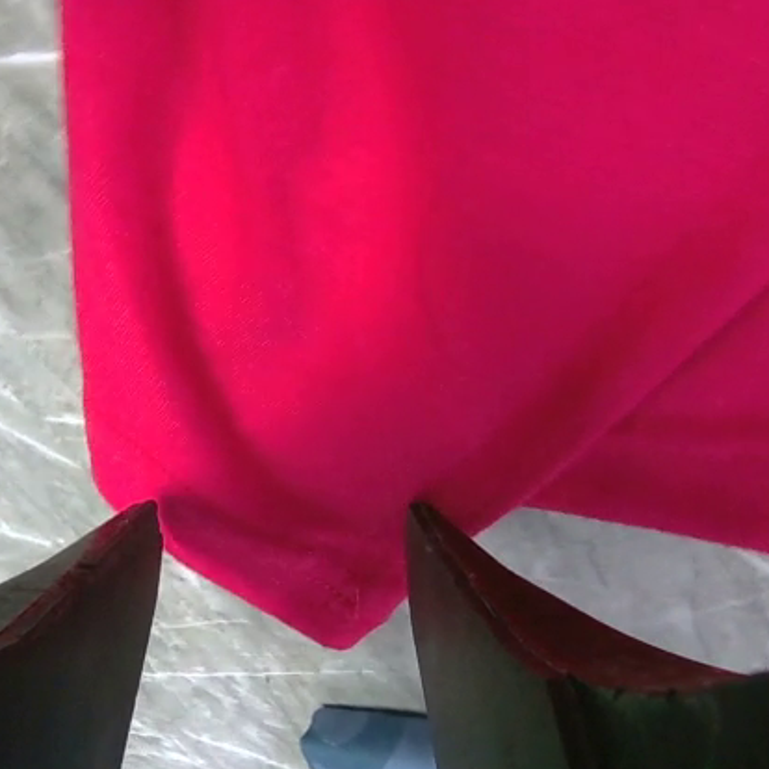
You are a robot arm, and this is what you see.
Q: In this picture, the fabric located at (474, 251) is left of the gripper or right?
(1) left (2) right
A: 2
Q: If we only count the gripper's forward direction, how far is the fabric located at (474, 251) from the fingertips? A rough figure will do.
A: 9 mm
